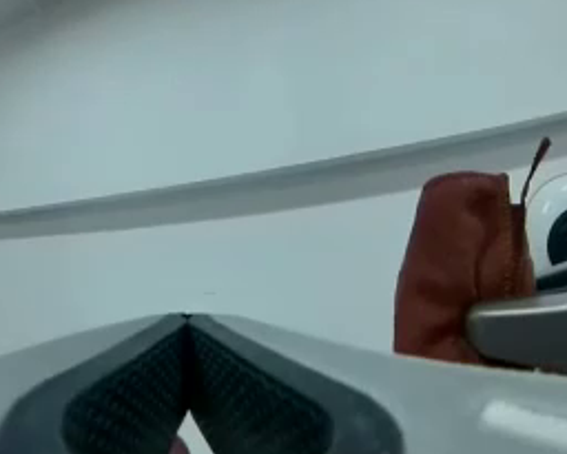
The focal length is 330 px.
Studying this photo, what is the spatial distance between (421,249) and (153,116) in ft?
4.791

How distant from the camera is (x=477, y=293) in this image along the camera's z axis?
7.53 inches

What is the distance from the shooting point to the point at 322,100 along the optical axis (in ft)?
4.315

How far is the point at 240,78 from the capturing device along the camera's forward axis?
1361 millimetres

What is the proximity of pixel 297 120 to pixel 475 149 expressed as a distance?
29.54 inches

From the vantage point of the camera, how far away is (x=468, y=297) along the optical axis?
0.192m

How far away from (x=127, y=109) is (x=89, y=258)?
0.789m

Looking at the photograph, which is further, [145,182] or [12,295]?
[12,295]

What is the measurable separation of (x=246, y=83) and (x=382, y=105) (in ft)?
1.865

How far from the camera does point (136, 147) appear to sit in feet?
4.553

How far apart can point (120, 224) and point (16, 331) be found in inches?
37.61

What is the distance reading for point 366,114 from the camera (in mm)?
1294

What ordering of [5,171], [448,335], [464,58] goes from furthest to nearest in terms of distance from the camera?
[5,171], [464,58], [448,335]

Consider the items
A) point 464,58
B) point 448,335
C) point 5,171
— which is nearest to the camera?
point 448,335

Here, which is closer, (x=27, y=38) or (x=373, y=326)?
(x=373, y=326)

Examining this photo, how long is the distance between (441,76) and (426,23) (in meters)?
0.263

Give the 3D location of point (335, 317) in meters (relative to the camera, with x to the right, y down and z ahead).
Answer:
(0.208, 0.356, 1.381)

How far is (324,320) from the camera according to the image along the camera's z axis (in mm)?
1384

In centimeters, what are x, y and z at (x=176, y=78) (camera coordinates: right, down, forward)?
(-48.2, -69.2, 139.7)

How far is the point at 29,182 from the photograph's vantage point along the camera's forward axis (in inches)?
56.83

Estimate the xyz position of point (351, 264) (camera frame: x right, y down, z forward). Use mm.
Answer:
(266, 150, 1388)

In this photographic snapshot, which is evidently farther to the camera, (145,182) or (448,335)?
(145,182)

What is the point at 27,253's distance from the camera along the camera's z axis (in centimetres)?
156.6
